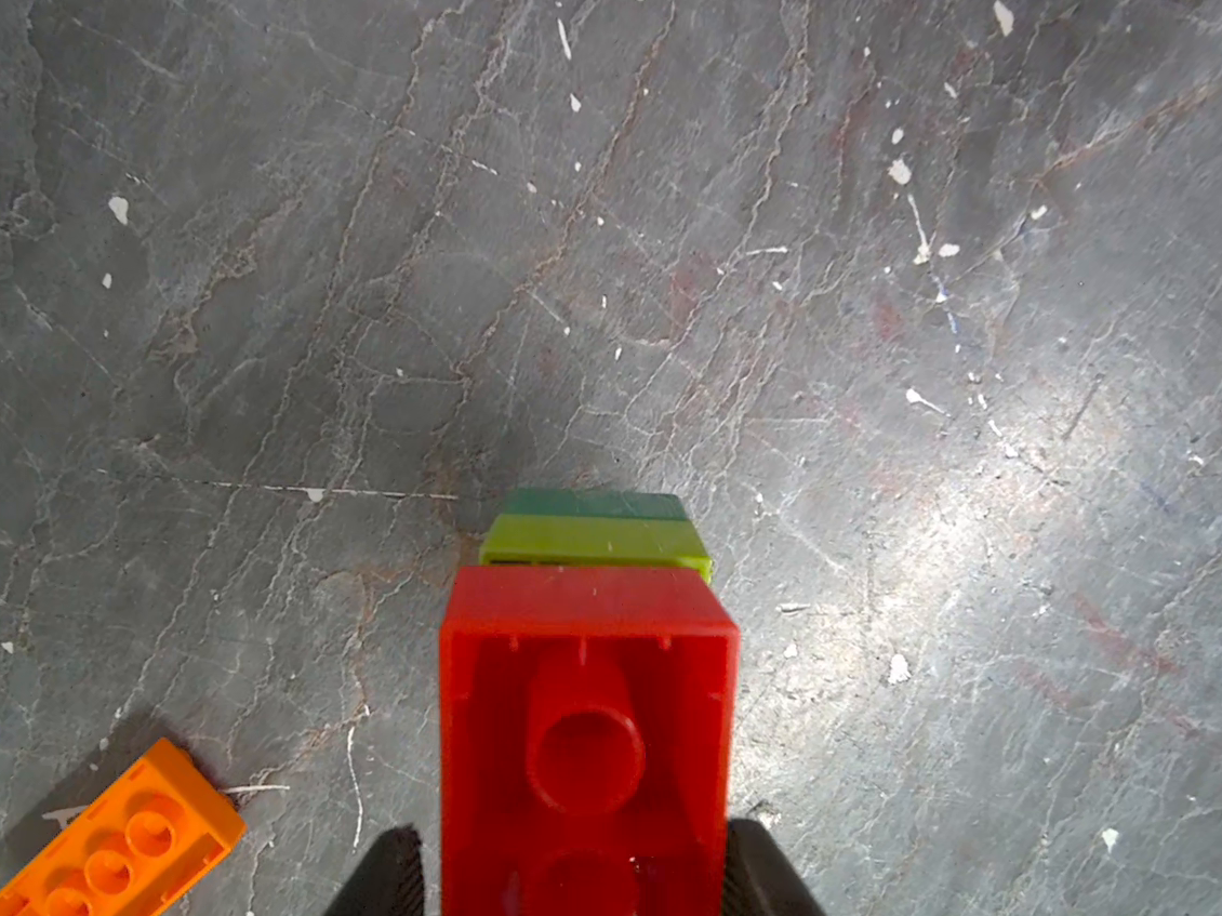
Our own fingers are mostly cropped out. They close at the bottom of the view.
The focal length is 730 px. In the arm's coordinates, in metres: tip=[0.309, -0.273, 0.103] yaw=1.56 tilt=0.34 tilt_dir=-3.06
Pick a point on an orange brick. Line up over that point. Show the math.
Orange brick: at (162, 828)
Going straight down, the gripper lands at: (569, 876)
Error right in the picture ≈ -0.110 m
Error up in the picture ≈ -0.049 m (as if seen from straight overhead; perspective puts the point's pixel above the landing spot)
Picture right, in the arm's axes = (cos(yaw), sin(yaw)) = (cos(1.56), sin(1.56)) = (0.011, 1.000)
Picture up, in the arm's axes = (-sin(yaw), cos(yaw)) = (-1.000, 0.011)
Move = error right × picture right + error up × picture up = -0.110 × (0.011, 1.000) + (-0.049) × (-1.000, 0.011) = (0.048, -0.111) m
Goal = tip + move = (0.309, -0.273) + (0.048, -0.111) = (0.357, -0.384) m
Distance to move = √(0.048² + (-0.111)²) = 0.121 m
Lined up to begin with (within 0.02 m)? 0.121 ≥ 0.02, so no
